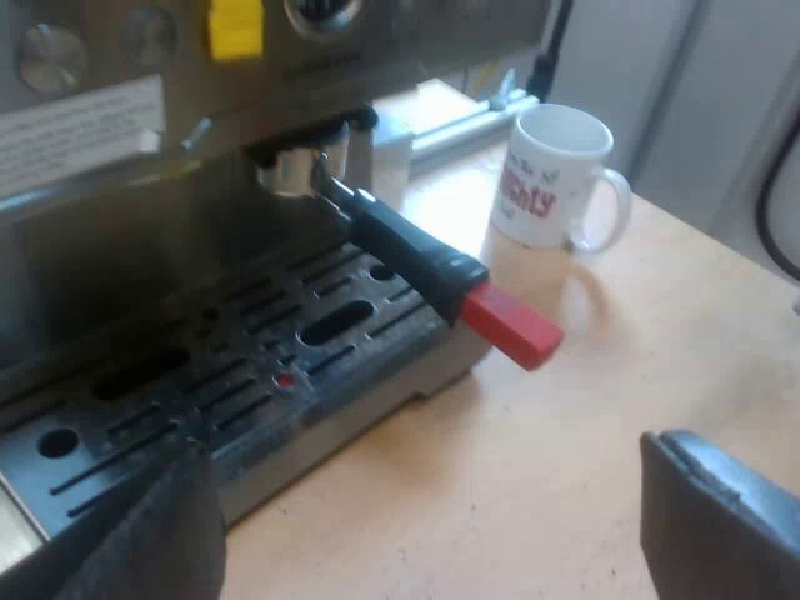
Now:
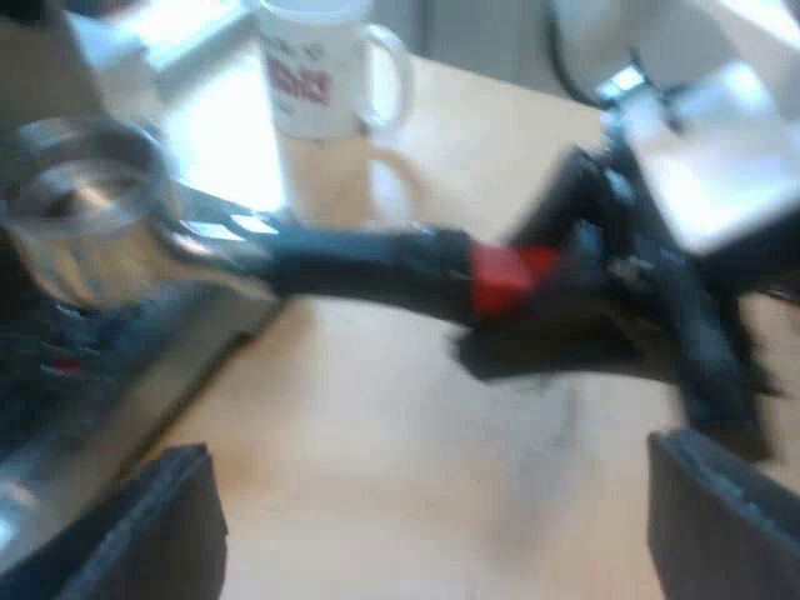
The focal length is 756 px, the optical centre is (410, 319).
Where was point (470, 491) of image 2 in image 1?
out of view
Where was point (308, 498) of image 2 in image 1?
[435, 552]
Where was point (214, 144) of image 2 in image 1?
[438, 225]
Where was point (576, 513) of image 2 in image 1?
out of view
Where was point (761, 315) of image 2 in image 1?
out of view
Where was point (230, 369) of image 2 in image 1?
[401, 420]
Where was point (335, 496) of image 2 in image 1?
[458, 560]
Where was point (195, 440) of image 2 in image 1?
[358, 470]
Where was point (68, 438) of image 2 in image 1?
[274, 436]
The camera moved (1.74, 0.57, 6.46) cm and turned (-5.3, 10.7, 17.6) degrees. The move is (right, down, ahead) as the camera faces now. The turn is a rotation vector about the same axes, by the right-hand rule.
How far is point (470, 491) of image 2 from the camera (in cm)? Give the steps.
Same point in image 1: out of view, so can't triangulate
Depth by eye ≈ 38.2 cm
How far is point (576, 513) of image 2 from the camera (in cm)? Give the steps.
Same point in image 1: out of view, so can't triangulate
Depth by eye ≈ 37.7 cm
